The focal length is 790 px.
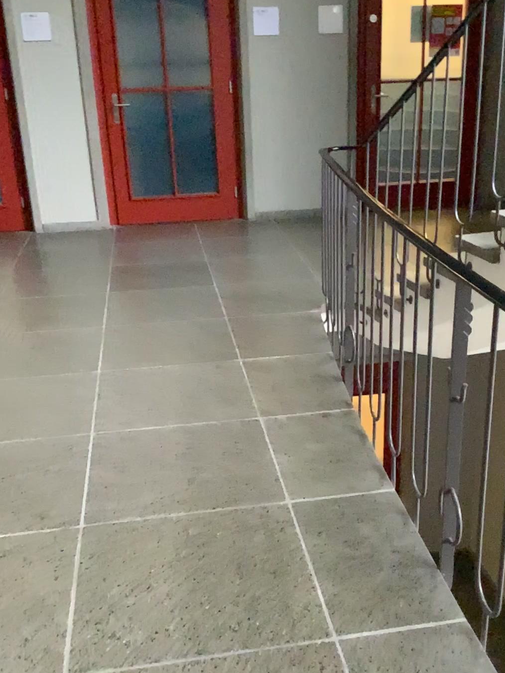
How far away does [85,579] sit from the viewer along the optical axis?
91.4 inches

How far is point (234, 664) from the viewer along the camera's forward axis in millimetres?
1969

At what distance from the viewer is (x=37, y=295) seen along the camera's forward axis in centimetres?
505

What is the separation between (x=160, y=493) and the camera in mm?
2765

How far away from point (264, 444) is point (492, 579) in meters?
1.31

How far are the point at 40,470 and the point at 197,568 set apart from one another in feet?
2.83

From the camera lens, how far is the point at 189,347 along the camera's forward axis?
4091 millimetres

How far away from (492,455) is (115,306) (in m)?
3.27

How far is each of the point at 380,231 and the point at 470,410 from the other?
1353 mm

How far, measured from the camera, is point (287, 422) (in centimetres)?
325

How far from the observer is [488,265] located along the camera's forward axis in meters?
3.30

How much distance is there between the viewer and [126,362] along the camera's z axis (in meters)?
3.92

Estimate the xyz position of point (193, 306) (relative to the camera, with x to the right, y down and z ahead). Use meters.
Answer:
(-0.35, -0.18, 4.73)

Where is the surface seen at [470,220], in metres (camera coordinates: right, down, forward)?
(0.92, -0.49, 3.32)

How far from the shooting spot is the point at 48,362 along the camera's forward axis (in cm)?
395

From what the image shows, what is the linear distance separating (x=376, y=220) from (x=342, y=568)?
1479 mm

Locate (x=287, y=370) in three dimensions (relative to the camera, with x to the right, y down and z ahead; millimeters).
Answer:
(165, 160, 3772)
